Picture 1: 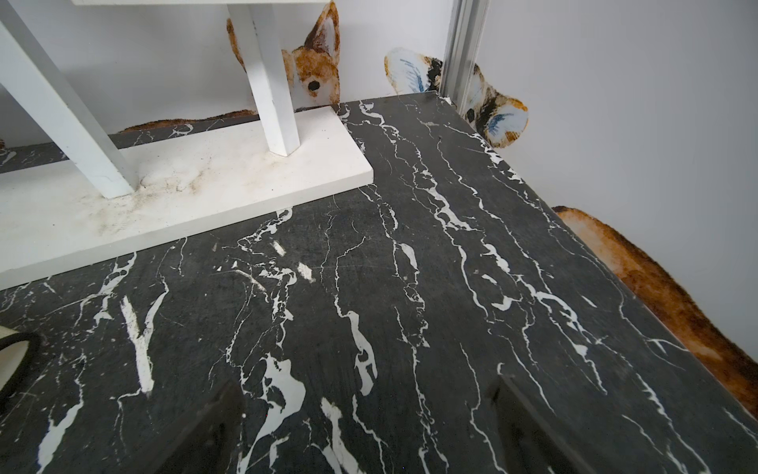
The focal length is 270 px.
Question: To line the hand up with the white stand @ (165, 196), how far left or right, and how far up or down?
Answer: Just 196 mm to the left and 10 mm up.

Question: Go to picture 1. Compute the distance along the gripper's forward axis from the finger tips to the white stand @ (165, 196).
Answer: 180 mm from the fingertips.

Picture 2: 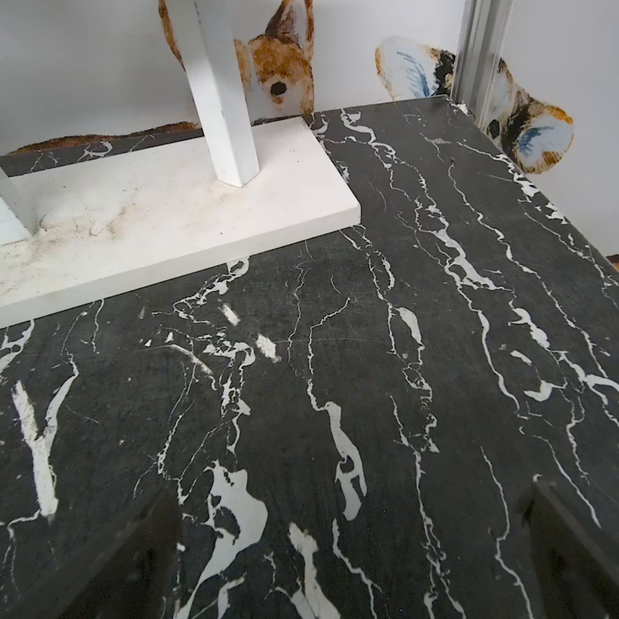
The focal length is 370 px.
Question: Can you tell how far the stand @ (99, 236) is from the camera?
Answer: It's roughly 258 mm from the lens.

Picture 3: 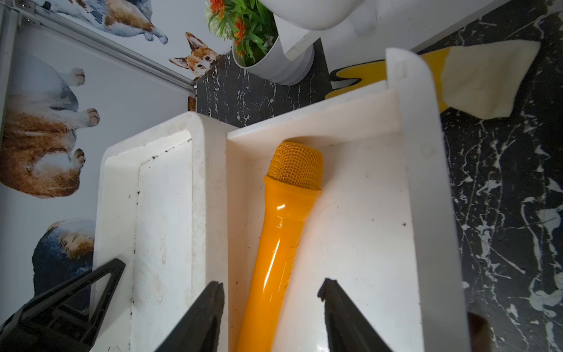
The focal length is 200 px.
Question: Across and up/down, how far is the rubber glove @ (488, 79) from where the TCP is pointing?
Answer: Slide 230 mm to the right and 82 mm up.

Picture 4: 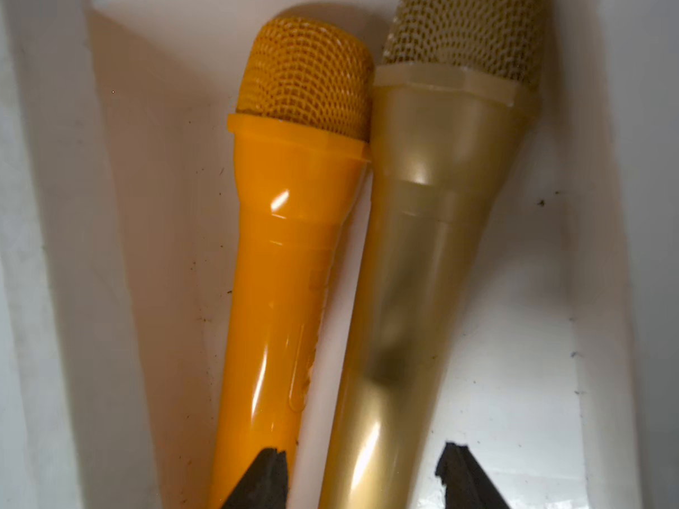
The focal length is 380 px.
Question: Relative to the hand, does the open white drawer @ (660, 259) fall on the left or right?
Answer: The open white drawer @ (660, 259)? right.

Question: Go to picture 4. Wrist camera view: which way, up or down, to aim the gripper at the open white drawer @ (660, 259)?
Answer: Direction: up.

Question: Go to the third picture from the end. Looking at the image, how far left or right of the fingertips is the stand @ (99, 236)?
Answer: Roughly 180 mm to the left for the stand @ (99, 236).

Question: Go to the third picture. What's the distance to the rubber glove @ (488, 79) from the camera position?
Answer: About 212 mm.

